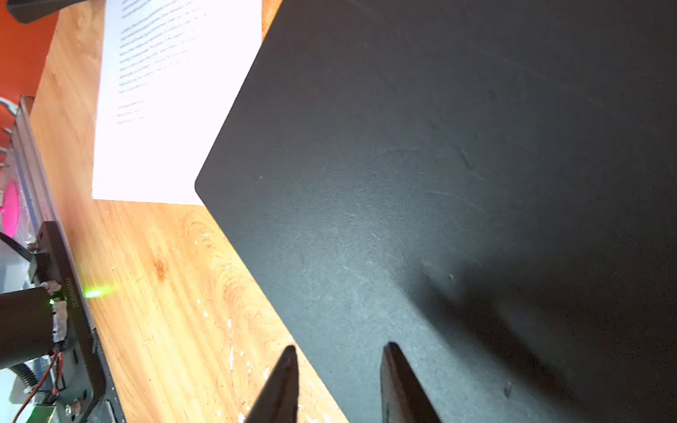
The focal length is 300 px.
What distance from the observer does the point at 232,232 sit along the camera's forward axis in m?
0.184

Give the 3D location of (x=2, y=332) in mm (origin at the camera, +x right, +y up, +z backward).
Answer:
(-287, -96, -270)

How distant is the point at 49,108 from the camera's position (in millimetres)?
358

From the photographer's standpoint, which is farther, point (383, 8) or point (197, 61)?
point (197, 61)

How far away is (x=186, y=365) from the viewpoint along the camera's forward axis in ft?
0.697

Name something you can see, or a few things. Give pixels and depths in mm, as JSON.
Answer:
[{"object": "folder", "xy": [171, 65], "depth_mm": 219}]

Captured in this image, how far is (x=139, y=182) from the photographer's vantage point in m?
0.244

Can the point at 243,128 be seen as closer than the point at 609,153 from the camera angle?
No

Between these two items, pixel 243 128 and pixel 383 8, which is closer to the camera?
pixel 383 8

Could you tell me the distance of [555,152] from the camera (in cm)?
9.8

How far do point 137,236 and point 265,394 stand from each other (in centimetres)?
22.3

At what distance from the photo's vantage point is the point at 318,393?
0.505 ft

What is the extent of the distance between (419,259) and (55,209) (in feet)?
1.365

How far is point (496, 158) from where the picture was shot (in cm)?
10.7

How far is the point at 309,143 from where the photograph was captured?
0.152m

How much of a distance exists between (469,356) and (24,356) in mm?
377

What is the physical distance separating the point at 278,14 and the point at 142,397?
27.4 centimetres

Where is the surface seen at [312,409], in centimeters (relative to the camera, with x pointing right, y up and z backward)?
(-1.3, -9.0, -15.6)
